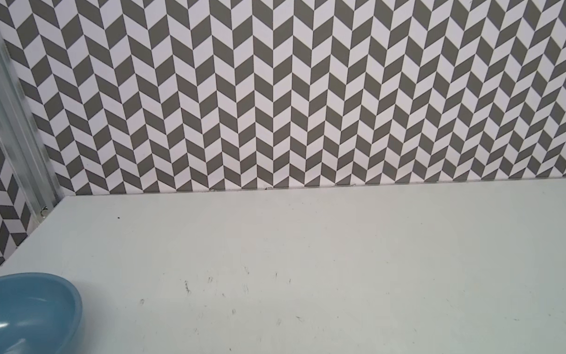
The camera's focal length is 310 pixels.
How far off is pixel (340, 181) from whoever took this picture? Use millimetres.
about 496 millimetres

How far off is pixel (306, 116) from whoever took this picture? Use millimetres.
about 453 millimetres

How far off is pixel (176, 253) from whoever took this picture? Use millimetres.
about 340 millimetres

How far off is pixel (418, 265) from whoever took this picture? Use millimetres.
about 336 millimetres

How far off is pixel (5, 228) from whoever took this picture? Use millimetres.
about 379 millimetres

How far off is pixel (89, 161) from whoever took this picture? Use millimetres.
about 446 millimetres

